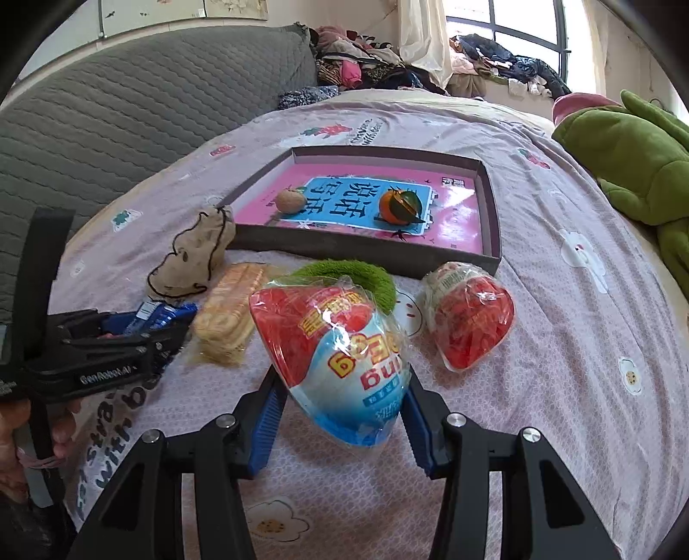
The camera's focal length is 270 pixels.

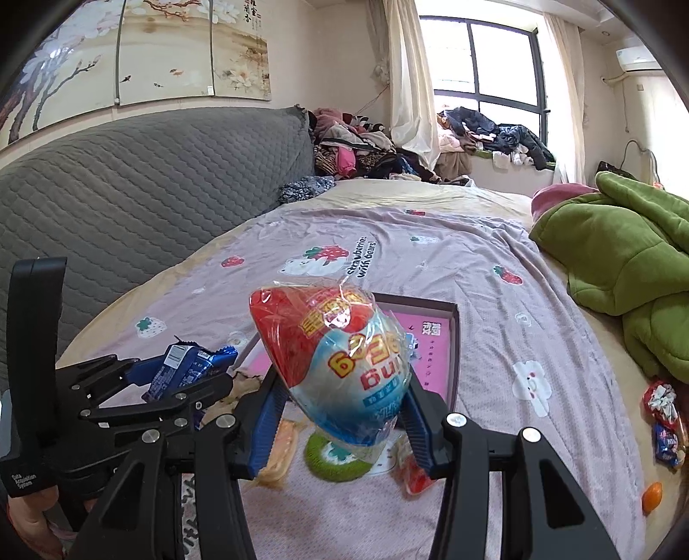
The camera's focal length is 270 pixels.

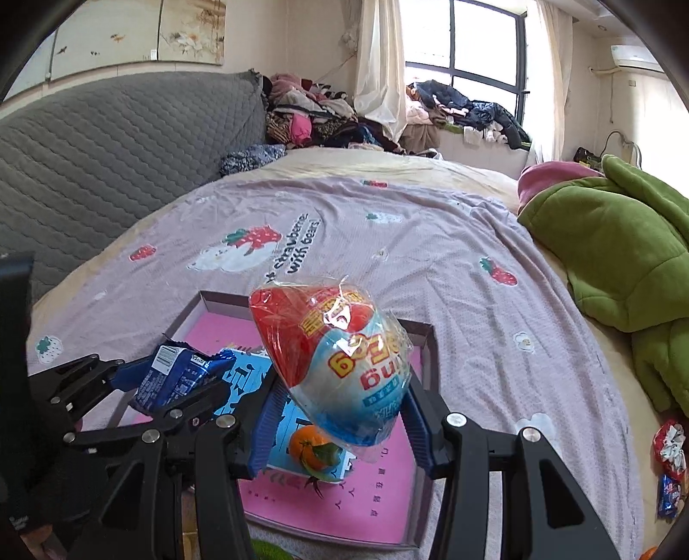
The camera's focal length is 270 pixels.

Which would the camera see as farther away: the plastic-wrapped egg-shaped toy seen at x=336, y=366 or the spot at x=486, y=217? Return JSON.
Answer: {"estimate": "spot at x=486, y=217"}
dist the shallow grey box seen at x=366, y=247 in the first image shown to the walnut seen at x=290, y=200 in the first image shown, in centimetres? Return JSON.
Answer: {"estimate_cm": 12.5}
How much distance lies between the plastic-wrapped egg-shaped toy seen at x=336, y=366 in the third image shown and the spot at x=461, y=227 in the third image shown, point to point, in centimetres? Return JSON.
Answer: {"estimate_cm": 51.6}
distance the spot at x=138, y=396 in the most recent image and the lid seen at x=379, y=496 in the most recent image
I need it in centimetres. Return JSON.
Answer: {"estimate_cm": 19.1}
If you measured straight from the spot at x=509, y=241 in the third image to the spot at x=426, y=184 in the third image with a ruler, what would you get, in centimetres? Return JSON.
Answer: {"estimate_cm": 46.7}
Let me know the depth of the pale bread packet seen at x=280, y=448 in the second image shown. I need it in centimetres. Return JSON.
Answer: {"estimate_cm": 24.2}
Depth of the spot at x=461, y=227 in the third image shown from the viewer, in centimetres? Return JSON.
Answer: {"estimate_cm": 49.8}
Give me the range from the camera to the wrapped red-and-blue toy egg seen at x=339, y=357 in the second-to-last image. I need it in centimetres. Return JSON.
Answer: {"estimate_cm": 8.3}
